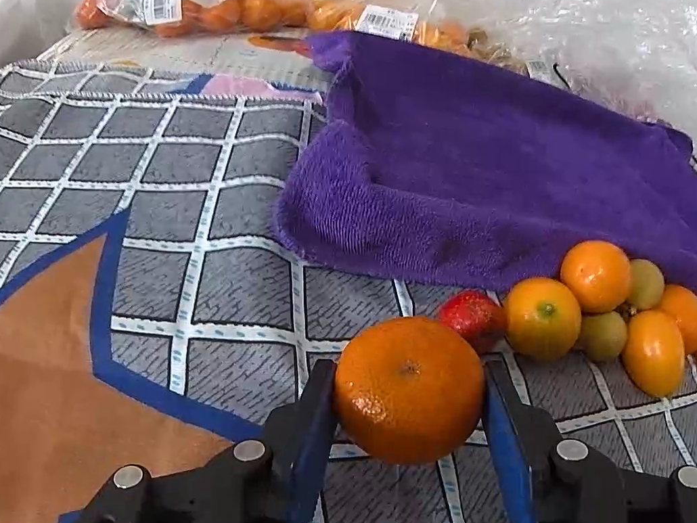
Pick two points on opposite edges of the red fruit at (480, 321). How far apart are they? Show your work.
True span ≈ 2.4 cm
Opposite edges: (450, 297), (501, 338)
Span in the image = √((501 - 450)² + (338 - 297)²) = 65 px
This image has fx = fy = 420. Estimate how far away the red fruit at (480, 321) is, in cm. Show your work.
Depth = focal length · true span / span in the image = 420 · 2.4 / 65 = 15.5 cm
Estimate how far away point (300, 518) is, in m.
0.066
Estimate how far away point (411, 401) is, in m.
0.097
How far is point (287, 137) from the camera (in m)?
0.205
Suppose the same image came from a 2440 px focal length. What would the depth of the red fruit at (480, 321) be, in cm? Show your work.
Depth = focal length · true span / span in the image = 2440 · 2.4 / 65 = 90.1 cm
